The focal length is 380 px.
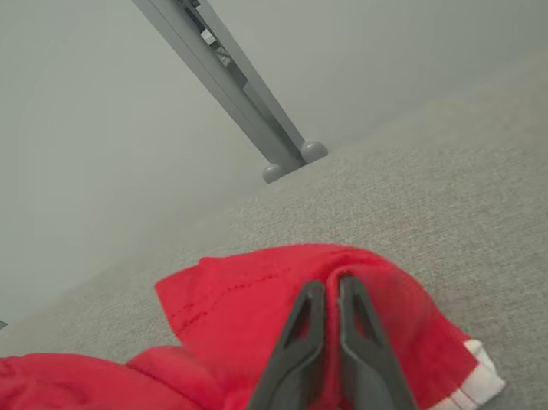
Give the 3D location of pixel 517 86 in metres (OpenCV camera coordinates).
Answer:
(0.144, -0.072, 0.217)

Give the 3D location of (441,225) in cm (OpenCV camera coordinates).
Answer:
(7.9, 0.9, 17.0)

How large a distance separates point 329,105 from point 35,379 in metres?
0.481

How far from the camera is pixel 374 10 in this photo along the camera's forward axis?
479 mm

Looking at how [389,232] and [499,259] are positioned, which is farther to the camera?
[389,232]

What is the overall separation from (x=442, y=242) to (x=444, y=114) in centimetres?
11.7

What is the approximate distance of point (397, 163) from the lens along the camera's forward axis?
0.764ft

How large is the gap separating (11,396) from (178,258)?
0.162m

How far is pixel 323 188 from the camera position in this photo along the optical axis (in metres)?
0.269

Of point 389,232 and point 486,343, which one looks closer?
point 486,343

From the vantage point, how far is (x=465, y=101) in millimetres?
240

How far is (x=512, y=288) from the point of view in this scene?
0.416ft

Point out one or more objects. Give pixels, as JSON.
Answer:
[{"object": "red cloth", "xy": [236, 312]}]

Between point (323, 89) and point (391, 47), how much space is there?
0.103 metres

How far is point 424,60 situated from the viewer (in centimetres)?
51.2

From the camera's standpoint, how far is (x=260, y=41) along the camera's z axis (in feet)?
1.673

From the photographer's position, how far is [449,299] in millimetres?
140
